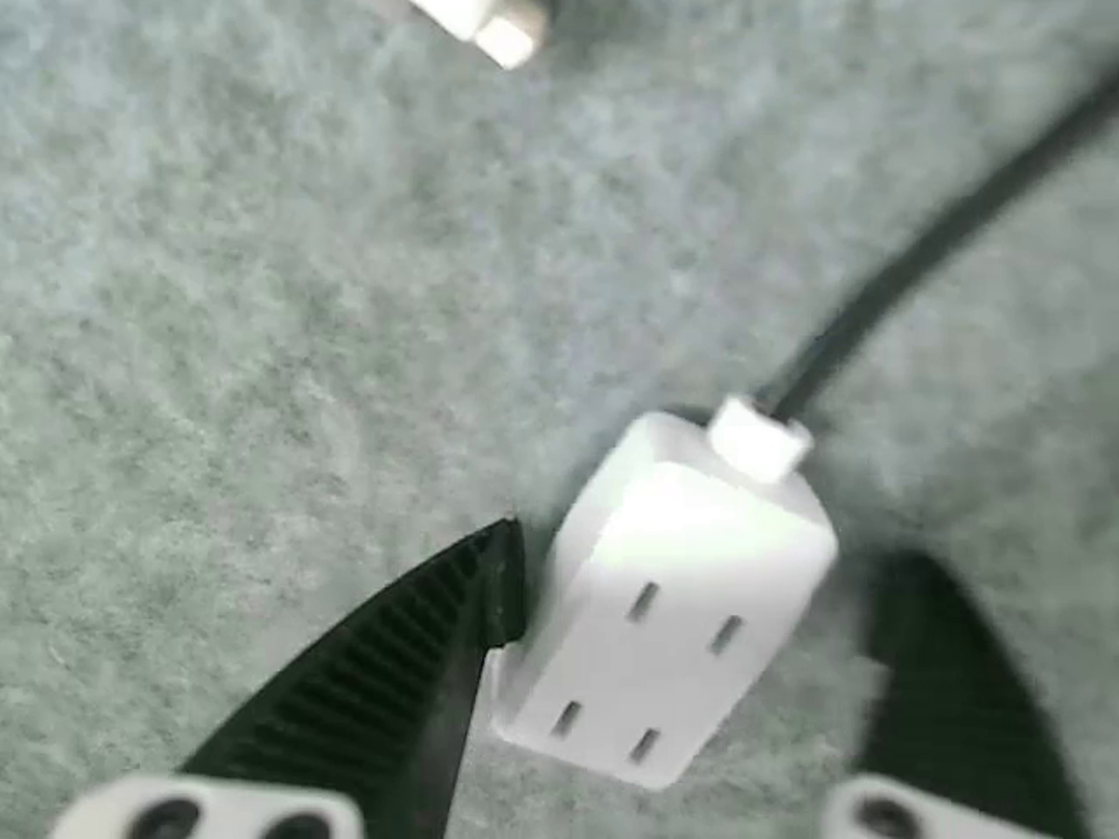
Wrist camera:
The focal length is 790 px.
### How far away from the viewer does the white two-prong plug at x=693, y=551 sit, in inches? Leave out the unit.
3.7

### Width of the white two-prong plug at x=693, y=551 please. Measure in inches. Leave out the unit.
1.2

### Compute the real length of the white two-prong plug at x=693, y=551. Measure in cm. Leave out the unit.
5.4

